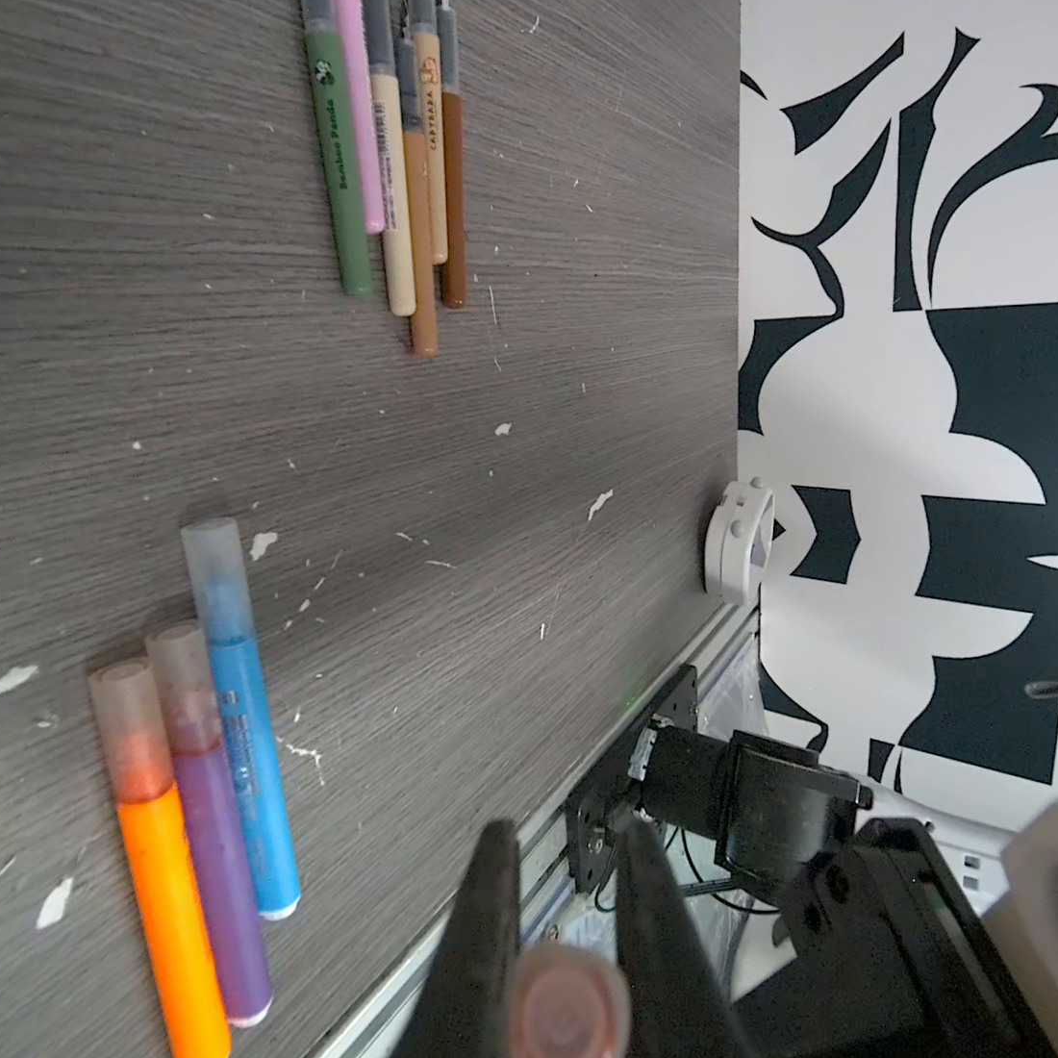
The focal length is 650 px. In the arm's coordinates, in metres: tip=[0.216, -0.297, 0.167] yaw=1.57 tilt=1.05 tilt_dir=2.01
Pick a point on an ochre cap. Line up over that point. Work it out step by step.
Ochre cap: at (126, 702)
Where the gripper would land: (69, 667)
Error right in the picture ~ 0.008 m
Error up in the picture ~ -0.009 m
Picture right, in the arm's axes = (cos(yaw), sin(yaw)) = (cos(1.57), sin(1.57)) = (0.001, 1.000)
Picture up, in the arm's axes = (-sin(yaw), cos(yaw)) = (-1.000, 0.001)
Move = error right * picture right + error up * picture up = 0.008 * (0.001, 1.000) + (-0.009) * (-1.000, 0.001) = (0.009, 0.008) m
Goal = tip + move = (0.216, -0.297) + (0.009, 0.008) = (0.225, -0.289) m
Distance to move = sqrt(0.009**2 + 0.008**2) = 0.012 m
Lined up to begin with (within 0.02 m)? 0.012 < 0.02, so yes
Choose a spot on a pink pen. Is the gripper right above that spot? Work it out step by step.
Pink pen: at (363, 93)
Where the gripper would land: (69, 667)
Error right in the picture ~ 0.091 m
Error up in the picture ~ 0.172 m
Picture right, in the arm's axes = (cos(yaw), sin(yaw)) = (cos(1.57), sin(1.57)) = (0.001, 1.000)
Picture up, in the arm's axes = (-sin(yaw), cos(yaw)) = (-1.000, 0.001)
Move = error right * picture right + error up * picture up = 0.091 * (0.001, 1.000) + 0.172 * (-1.000, 0.001) = (-0.172, 0.091) m
Goal = tip + move = (0.216, -0.297) + (-0.172, 0.091) = (0.044, -0.206) m
Distance to move = sqrt((-0.172)**2 + 0.091**2) = 0.195 m
Lined up (within 0.02 m)? 0.195 >= 0.02, so no
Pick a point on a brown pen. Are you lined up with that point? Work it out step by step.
Brown pen: at (446, 12)
Where the gripper would land: (69, 667)
Error right in the picture ~ 0.138 m
Error up in the picture ~ 0.222 m
Picture right, in the arm's axes = (cos(yaw), sin(yaw)) = (cos(1.57), sin(1.57)) = (0.001, 1.000)
Picture up, in the arm's axes = (-sin(yaw), cos(yaw)) = (-1.000, 0.001)
Move = error right * picture right + error up * picture up = 0.138 * (0.001, 1.000) + 0.222 * (-1.000, 0.001) = (-0.222, 0.138) m
Goal = tip + move = (0.216, -0.297) + (-0.222, 0.138) = (-0.006, -0.159) m
Distance to move = sqrt((-0.222)**2 + 0.138**2) = 0.261 m
Lined up (within 0.02 m)? 0.261 >= 0.02, so no
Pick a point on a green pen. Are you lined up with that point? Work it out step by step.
Green pen: at (338, 145)
Where the gripper would land: (69, 667)
Error right in the picture ~ 0.082 m
Error up in the picture ~ 0.154 m
Picture right, in the arm's axes = (cos(yaw), sin(yaw)) = (cos(1.57), sin(1.57)) = (0.001, 1.000)
Picture up, in the arm's axes = (-sin(yaw), cos(yaw)) = (-1.000, 0.001)
Move = error right * picture right + error up * picture up = 0.082 * (0.001, 1.000) + 0.154 * (-1.000, 0.001) = (-0.154, 0.082) m
Goal = tip + move = (0.216, -0.297) + (-0.154, 0.082) = (0.062, -0.215) m
Distance to move = sqrt((-0.154)**2 + 0.082**2) = 0.174 m
Lined up (within 0.02 m)? 0.174 >= 0.02, so no
